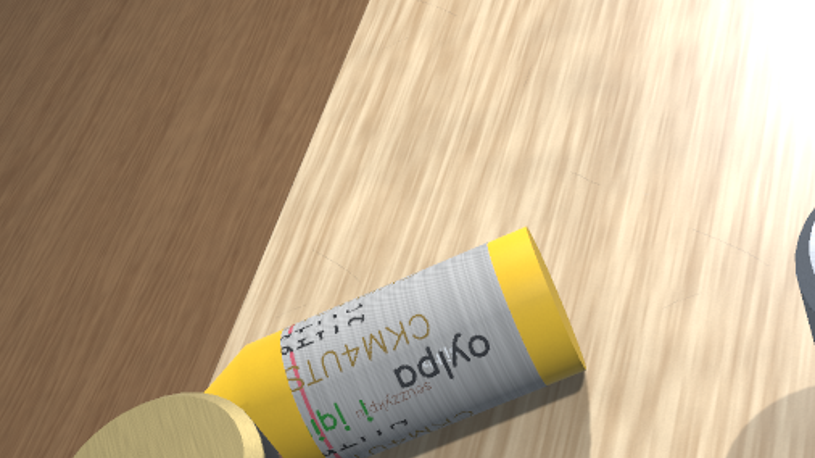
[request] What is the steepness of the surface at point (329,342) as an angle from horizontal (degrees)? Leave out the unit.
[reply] 8
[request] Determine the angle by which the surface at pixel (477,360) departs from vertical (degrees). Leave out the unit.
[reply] 27
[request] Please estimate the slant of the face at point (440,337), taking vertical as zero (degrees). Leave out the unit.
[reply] 52
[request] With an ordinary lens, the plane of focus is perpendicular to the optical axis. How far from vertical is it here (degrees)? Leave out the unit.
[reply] 41
